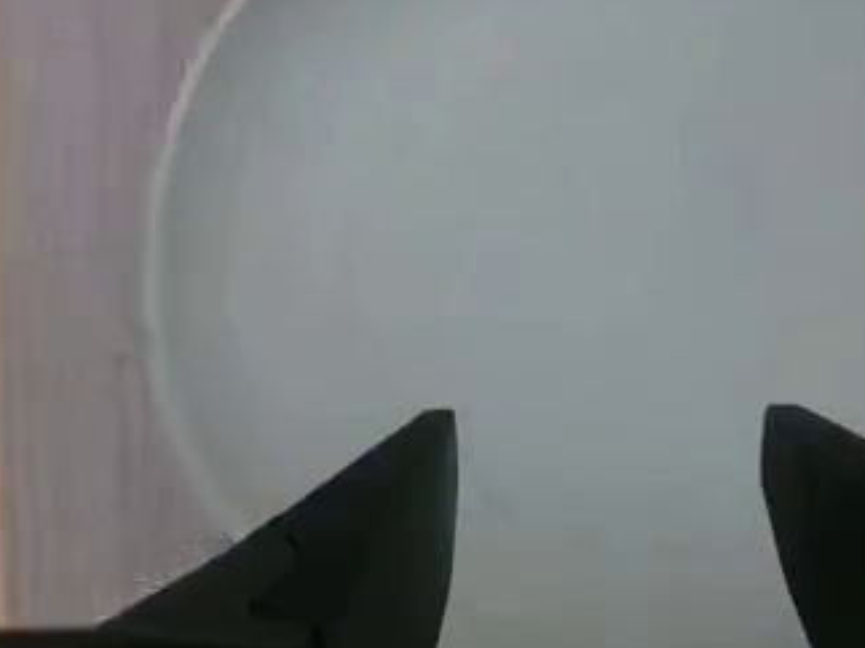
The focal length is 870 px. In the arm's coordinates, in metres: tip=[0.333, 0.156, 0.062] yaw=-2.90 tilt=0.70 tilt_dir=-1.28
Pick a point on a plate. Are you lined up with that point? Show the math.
Plate: at (660, 151)
Where the gripper would land if lowered vertically: (592, 491)
Offset right in the picture ≈ 0.016 m
Offset up in the picture ≈ 0.074 m
Picture right, in the arm's axes = (cos(yaw), sin(yaw)) = (cos(-2.90), sin(-2.90)) = (-0.971, -0.239)
Picture up, in the arm's axes = (-sin(yaw), cos(yaw)) = (0.239, -0.971)
Move = offset right · picture right + offset up · picture up = 0.016 · (-0.971, -0.239) + 0.074 · (0.239, -0.971) = (0.002, -0.076) m
New position = tip + move = (0.333, 0.156) + (0.002, -0.076) = (0.335, 0.080) m
Distance to move = √(0.002² + (-0.076)²) = 0.076 m
Lined up (within 0.02 m)? 0.076 ≥ 0.02, so no
